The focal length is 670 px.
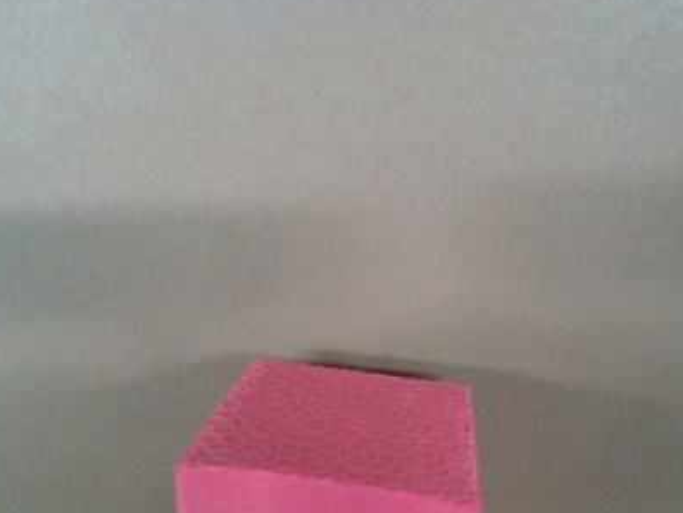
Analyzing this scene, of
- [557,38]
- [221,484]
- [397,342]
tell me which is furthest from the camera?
[397,342]

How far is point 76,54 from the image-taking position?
0.630 feet

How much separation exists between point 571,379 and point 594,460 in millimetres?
28

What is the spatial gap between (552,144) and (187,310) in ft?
0.379

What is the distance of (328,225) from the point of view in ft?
0.632

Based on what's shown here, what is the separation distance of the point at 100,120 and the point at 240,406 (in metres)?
0.095

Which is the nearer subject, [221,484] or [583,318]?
[221,484]

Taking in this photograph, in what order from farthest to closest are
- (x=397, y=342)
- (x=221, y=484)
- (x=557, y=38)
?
(x=397, y=342) > (x=557, y=38) > (x=221, y=484)

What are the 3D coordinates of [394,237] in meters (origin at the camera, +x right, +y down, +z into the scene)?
(0.015, -0.005, 0.191)

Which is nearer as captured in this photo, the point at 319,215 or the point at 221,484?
the point at 221,484

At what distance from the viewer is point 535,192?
18.4cm

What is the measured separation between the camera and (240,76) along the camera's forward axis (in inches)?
7.40

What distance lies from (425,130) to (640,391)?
9.9cm

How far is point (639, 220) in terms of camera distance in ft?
0.598

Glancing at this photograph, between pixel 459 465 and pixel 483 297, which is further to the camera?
pixel 483 297

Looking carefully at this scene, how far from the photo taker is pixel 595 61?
0.578 feet

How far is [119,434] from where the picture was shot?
21.4 centimetres

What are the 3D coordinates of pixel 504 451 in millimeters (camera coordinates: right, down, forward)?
(50, 60, 199)

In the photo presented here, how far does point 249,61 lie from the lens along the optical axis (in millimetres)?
187

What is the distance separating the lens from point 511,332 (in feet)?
0.631

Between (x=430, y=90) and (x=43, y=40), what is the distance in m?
0.107

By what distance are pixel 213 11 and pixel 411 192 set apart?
0.072 m

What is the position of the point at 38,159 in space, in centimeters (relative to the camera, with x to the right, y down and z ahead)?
(-8.7, -2.7, 19.9)
